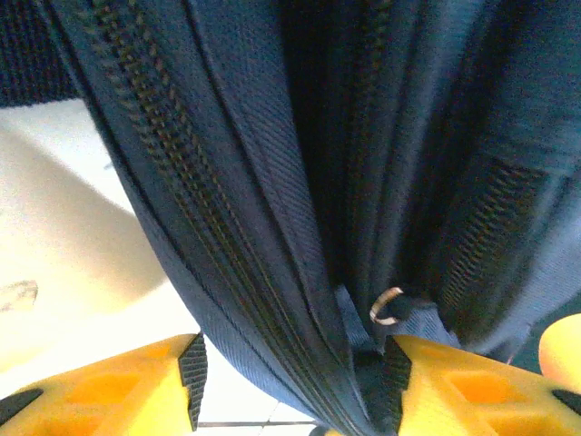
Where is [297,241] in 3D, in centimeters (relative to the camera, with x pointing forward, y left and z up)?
(6.7, -0.2, -0.4)

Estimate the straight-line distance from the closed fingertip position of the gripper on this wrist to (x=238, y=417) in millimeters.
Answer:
101

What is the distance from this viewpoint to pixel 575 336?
628mm

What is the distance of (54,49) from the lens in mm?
61

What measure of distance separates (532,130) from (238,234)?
0.160 ft

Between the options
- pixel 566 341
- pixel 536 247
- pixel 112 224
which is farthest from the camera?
pixel 566 341

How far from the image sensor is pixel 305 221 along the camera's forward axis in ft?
0.220

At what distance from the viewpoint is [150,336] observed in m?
0.109

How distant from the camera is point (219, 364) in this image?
14.1cm

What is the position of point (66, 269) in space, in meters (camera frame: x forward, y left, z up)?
(0.081, 0.051, -0.011)

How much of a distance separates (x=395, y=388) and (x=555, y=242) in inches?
1.86

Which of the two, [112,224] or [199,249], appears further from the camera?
[112,224]

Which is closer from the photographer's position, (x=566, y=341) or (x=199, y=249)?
(x=199, y=249)

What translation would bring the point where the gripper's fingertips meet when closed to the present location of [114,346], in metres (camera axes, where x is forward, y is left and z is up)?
(0.006, 0.050, -0.001)

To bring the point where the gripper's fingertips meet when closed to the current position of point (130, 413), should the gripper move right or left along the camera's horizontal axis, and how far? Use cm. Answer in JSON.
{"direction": "left", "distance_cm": 2.7}

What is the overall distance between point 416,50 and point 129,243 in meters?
0.077

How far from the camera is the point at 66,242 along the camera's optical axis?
0.258ft

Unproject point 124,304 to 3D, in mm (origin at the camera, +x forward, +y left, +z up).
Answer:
(97, 45, -23)

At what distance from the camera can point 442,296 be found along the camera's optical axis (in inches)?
3.13

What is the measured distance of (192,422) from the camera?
0.082 m

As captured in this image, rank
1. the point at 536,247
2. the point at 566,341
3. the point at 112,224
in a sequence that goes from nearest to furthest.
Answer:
the point at 536,247 → the point at 112,224 → the point at 566,341

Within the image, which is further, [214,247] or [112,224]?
[112,224]

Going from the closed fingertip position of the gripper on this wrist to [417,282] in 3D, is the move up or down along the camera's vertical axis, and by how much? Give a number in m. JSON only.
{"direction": "up", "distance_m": 0.020}

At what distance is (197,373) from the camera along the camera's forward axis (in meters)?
0.085

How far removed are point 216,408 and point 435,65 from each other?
6.00 inches

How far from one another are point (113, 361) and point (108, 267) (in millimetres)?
25

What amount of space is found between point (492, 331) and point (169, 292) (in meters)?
0.086
